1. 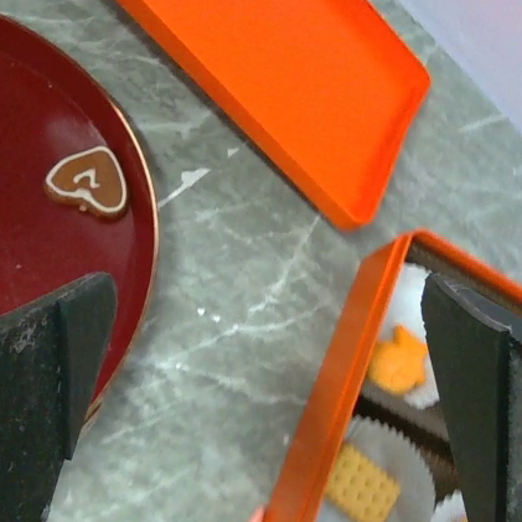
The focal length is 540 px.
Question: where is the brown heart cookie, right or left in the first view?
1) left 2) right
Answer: 1)

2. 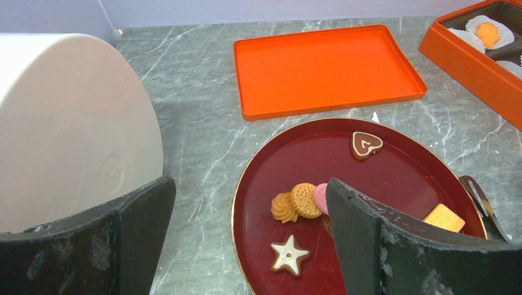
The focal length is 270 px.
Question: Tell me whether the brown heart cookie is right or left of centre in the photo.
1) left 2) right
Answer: 2)

